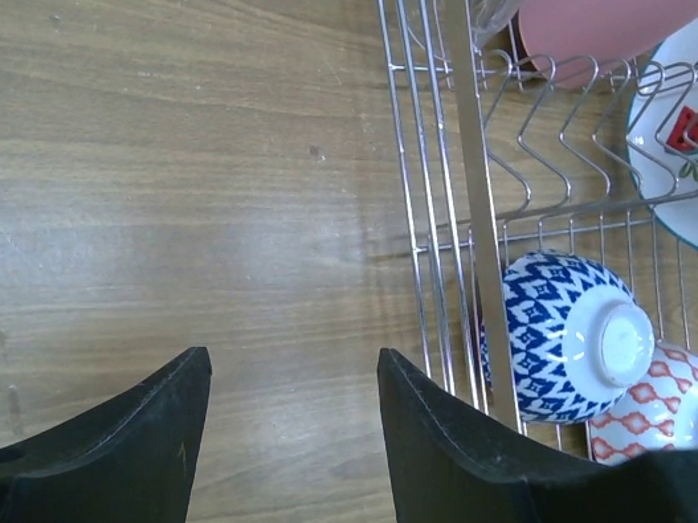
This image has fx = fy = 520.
(1) If the pink cup at pixel x=609, y=16 stays perfectly still, does the gripper have to move to the right to line up with it?
A. No
B. Yes
Solution: B.
(2) In the photo, does the pink-patterned bowl at pixel x=680, y=408 lie right or left of the dish rack at pixel x=530, y=172?
A. left
B. right
Solution: B.
(3) Is 11 cm of forward travel enough to carry the fingertips beyond the point where they line up with the pink cup at pixel x=609, y=16?
A. Yes
B. No
Solution: B.
(4) Hey, if I nudge the gripper 10 cm forward, are the fingertips going to end up short of the dish rack at pixel x=530, y=172?
A. Yes
B. No
Solution: A.
